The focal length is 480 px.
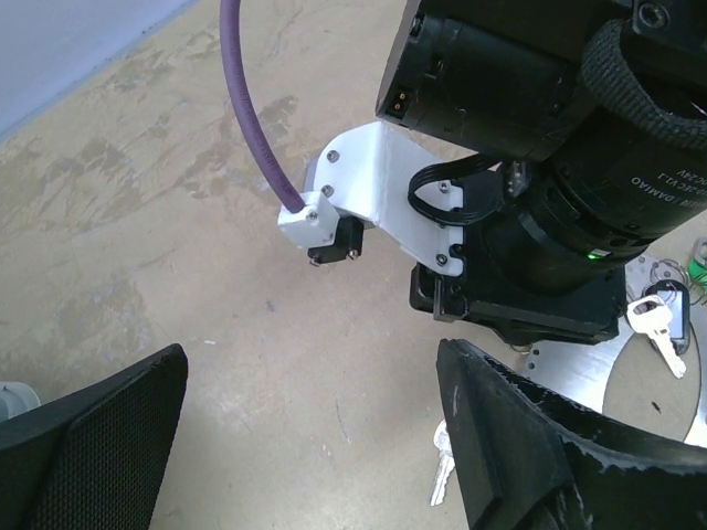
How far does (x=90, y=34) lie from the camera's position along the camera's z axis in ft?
1.613

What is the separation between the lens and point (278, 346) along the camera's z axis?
1.139 feet

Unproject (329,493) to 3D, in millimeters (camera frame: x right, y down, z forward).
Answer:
(-16, 148, 305)

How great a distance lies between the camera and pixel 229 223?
15.44 inches

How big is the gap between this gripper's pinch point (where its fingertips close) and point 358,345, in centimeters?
19.2

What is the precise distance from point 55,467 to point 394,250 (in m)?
0.299

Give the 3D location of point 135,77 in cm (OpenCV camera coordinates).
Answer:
(-22.1, -19.0, 47.5)

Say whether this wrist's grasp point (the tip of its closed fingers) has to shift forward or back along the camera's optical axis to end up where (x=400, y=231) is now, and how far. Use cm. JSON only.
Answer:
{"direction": "forward", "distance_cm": 5.1}

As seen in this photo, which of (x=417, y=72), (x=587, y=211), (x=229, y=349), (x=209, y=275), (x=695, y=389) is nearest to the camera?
(x=417, y=72)

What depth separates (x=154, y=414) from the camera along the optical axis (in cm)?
11.1

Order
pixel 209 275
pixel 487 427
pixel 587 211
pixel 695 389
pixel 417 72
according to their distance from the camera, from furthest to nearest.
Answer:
pixel 209 275 → pixel 695 389 → pixel 587 211 → pixel 417 72 → pixel 487 427

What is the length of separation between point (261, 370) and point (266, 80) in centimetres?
26.9

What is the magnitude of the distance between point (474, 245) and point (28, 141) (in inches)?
18.64

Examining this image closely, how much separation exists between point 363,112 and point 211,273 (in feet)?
0.615

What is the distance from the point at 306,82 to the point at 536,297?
0.312 m

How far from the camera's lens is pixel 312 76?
43.4 centimetres

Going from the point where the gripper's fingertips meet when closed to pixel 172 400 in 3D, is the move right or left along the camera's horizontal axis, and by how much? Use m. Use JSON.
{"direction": "left", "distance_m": 0.037}

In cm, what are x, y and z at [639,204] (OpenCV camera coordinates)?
(9.1, -1.9, 15.3)

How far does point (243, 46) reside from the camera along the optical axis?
474mm

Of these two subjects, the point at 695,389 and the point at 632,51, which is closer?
the point at 632,51

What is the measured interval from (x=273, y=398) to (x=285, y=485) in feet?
0.189

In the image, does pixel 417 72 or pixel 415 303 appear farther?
pixel 415 303

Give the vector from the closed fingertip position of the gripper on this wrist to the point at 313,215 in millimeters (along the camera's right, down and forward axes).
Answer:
(-6, -46, 48)

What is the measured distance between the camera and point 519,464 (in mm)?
86

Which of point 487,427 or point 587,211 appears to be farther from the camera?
point 587,211

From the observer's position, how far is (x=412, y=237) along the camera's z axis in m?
0.202

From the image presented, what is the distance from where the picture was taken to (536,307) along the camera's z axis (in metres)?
0.209
